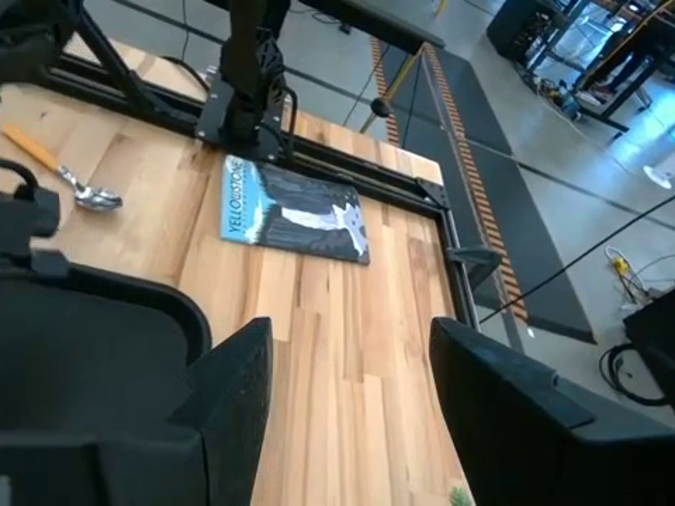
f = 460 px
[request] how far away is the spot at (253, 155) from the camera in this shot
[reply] 679 mm
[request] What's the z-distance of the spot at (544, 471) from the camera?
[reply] 63 mm
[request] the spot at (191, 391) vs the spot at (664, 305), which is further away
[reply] the spot at (664, 305)
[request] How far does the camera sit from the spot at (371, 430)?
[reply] 496 mm
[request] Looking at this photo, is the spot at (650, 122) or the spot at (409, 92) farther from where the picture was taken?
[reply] the spot at (650, 122)
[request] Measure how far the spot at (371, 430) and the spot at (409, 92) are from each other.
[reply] 3070 mm
